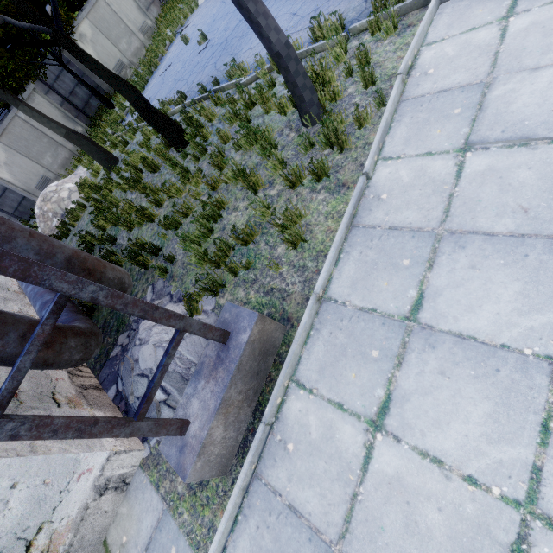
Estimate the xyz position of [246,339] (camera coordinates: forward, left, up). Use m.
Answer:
(2.92, 0.31, -0.66)

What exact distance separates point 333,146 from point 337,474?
13.5 feet

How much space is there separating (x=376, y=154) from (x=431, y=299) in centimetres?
206

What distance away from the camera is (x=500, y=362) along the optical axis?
84.6 inches

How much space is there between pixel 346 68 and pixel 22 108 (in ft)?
36.5

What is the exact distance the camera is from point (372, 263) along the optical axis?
3.10 m

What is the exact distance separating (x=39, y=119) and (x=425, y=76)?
40.2 ft

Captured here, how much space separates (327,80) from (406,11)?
1.60 meters

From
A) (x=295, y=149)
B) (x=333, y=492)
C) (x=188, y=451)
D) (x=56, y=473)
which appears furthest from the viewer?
(x=295, y=149)

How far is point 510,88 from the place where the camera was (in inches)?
117

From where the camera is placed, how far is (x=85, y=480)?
135 inches

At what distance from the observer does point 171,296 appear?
16.9 ft

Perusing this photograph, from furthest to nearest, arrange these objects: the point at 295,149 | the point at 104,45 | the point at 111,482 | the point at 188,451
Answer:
the point at 104,45
the point at 295,149
the point at 111,482
the point at 188,451

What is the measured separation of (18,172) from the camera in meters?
15.4

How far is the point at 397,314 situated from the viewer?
107 inches

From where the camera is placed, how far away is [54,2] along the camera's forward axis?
5.46 meters

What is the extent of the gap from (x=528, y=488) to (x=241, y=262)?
3.50 meters

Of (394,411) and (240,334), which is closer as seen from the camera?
(394,411)

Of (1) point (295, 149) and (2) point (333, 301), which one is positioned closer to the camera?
(2) point (333, 301)

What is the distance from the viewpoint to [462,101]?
129 inches

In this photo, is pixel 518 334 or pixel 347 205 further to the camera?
pixel 347 205

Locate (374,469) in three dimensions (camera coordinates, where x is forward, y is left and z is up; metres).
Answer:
(2.33, -0.83, -1.63)

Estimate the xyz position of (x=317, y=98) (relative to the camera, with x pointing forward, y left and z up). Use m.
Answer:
(4.51, -0.67, 2.91)
